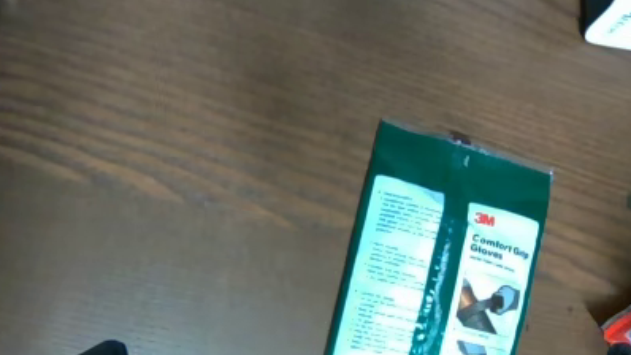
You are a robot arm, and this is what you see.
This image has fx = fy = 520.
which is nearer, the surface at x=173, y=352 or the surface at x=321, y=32 I'd say the surface at x=173, y=352.
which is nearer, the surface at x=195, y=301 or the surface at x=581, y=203 I'd say the surface at x=195, y=301.
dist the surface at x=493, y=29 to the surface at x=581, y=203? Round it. Roughly 6 inches.
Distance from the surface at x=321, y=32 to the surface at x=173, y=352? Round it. I get 10 inches.
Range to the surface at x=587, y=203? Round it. That's 15 inches.
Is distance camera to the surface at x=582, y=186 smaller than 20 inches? yes
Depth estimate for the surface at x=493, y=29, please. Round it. It's roughly 16 inches from the lens.
